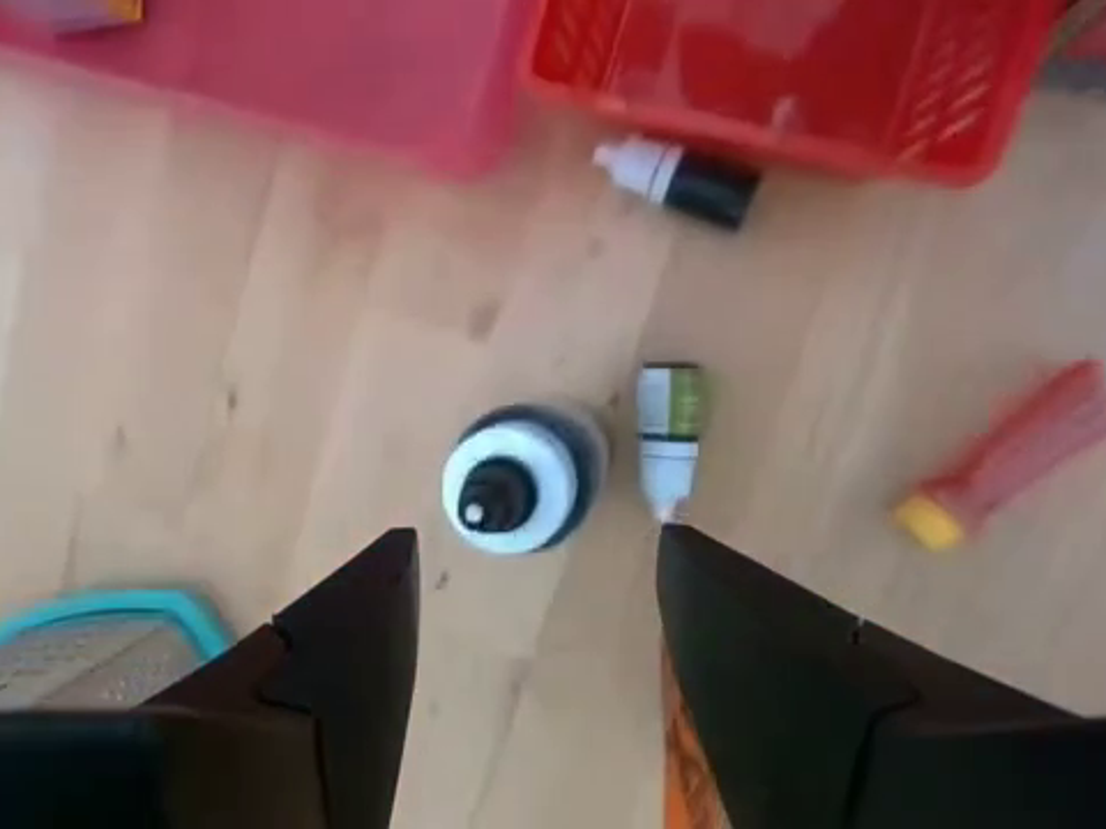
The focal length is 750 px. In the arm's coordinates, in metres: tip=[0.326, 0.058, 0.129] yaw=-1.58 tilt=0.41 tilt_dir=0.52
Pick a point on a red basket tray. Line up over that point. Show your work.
Red basket tray: at (860, 88)
Going straight down, the gripper lands at: (562, 514)
Offset right in the picture ≈ 0.081 m
Offset up in the picture ≈ 0.118 m
Picture right, in the arm's axes = (cos(yaw), sin(yaw)) = (cos(-1.58), sin(-1.58)) = (-0.009, -1.000)
Picture up, in the arm's axes = (-sin(yaw), cos(yaw)) = (1.000, -0.009)
Move = offset right · picture right + offset up · picture up = 0.081 · (-0.009, -1.000) + 0.118 · (1.000, -0.009) = (0.117, -0.082) m
Goal = tip + move = (0.326, 0.058) + (0.117, -0.082) = (0.443, -0.024) m
Distance to move = √(0.117² + (-0.082)²) = 0.143 m
Lined up before the move (within 0.02 m)? 0.143 ≥ 0.02, so no
